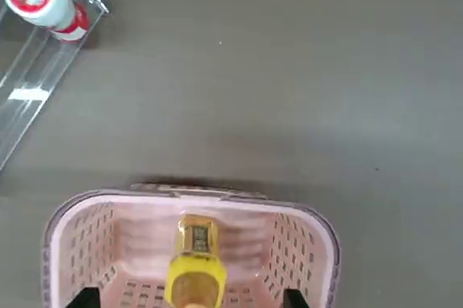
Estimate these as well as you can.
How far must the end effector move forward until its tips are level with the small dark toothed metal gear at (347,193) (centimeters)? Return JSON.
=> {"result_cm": null}
Give a pixel on a yellow drink, and its distance along the optical axis in centimeters. Return JSON.
=> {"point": [196, 268], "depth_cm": 31.1}
